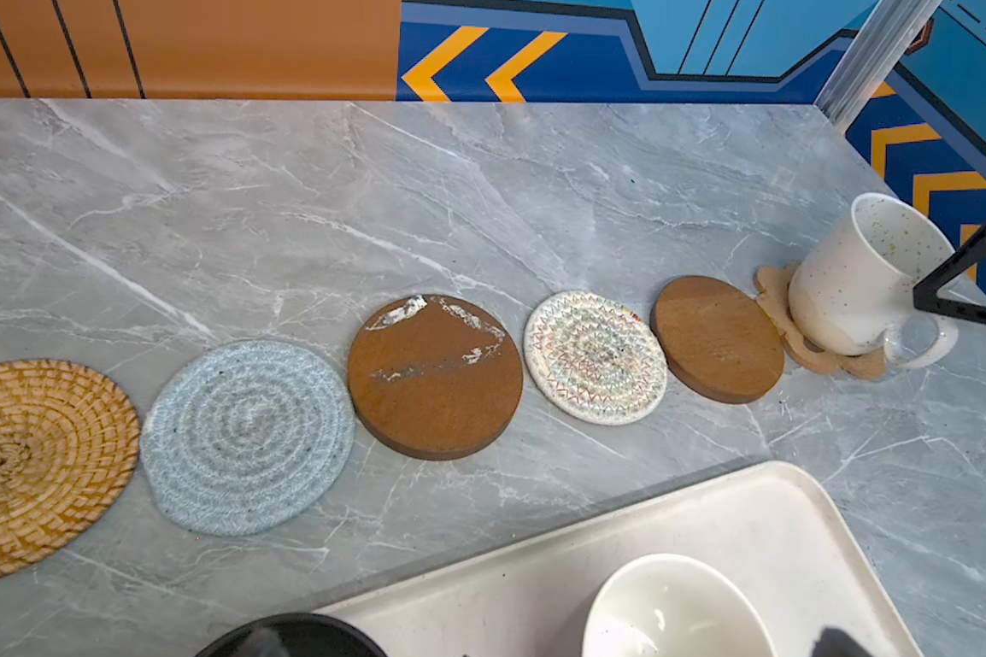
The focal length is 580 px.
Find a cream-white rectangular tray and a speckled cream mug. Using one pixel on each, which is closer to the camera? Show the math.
Cream-white rectangular tray: pixel (465, 623), depth ~ 29.3 cm
Speckled cream mug: pixel (858, 274), depth ~ 41.8 cm
Compare the depths: 29.3 < 41.8
Closer: cream-white rectangular tray
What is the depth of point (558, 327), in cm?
41.3
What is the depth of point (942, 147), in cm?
69.0
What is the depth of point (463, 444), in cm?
34.0
